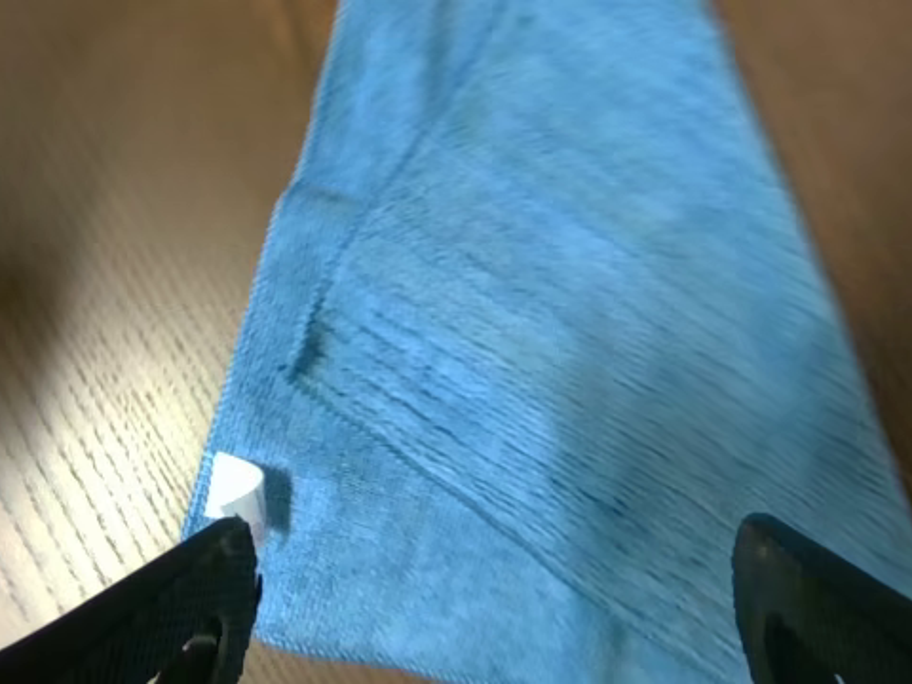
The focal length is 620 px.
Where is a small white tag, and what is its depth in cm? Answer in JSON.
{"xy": [236, 477], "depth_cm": 20.3}
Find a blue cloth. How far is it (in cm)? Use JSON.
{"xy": [544, 382], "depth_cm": 20.8}
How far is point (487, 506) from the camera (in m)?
0.205
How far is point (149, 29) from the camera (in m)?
0.215
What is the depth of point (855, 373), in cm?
21.0
